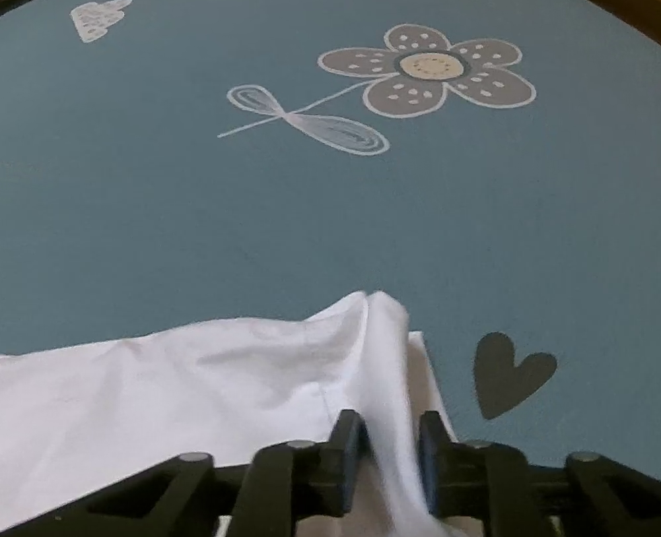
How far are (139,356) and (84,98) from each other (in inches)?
10.64

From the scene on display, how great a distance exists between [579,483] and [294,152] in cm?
24.9

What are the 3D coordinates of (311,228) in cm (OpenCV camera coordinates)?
(-1.0, -2.0, 25.2)

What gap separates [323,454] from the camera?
0.339 feet

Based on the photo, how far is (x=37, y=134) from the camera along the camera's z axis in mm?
321

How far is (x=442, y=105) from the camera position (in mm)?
320

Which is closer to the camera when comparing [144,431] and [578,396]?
[144,431]

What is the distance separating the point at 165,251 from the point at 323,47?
0.225 m

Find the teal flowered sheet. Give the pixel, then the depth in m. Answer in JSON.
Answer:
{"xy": [595, 231], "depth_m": 0.248}

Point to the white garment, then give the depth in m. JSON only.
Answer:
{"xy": [132, 409], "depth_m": 0.162}

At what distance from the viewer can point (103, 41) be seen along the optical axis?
0.409 meters

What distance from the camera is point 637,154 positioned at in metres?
0.293

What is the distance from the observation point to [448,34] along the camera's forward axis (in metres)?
0.391

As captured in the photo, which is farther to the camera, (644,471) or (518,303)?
(518,303)

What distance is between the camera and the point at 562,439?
0.588 ft

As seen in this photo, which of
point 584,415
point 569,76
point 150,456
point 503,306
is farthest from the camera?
point 569,76

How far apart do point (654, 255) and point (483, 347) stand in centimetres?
12.7

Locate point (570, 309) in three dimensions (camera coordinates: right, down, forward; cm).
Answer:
(11.5, 1.8, 21.8)

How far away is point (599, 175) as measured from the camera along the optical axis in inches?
10.93
